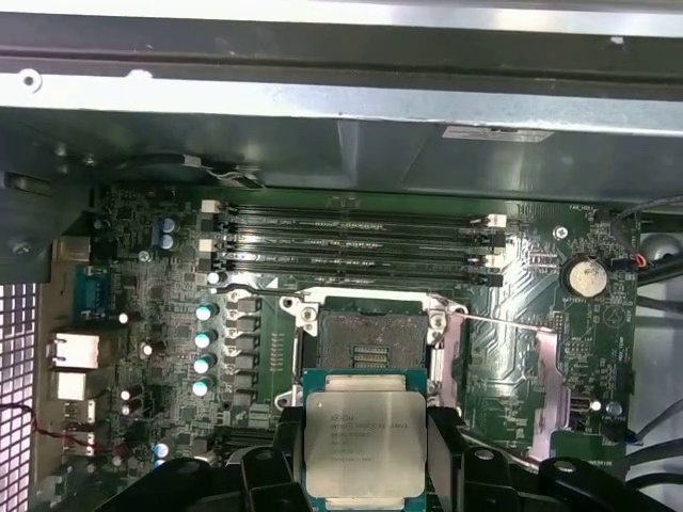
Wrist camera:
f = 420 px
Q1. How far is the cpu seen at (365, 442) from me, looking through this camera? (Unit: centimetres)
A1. 14.9 centimeters

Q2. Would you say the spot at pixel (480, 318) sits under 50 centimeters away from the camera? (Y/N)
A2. Y

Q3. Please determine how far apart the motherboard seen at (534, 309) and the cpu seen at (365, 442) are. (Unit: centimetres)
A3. 13.3 centimeters

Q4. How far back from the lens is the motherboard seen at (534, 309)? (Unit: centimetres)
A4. 23.1 centimeters

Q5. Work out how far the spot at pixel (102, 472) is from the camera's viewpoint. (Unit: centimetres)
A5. 24.0 centimeters

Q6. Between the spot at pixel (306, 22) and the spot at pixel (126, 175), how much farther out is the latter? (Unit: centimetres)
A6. 13.3 centimeters

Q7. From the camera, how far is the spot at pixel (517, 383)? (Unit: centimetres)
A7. 23.2 centimeters

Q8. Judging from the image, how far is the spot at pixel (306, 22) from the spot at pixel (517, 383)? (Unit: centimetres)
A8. 21.5 centimeters

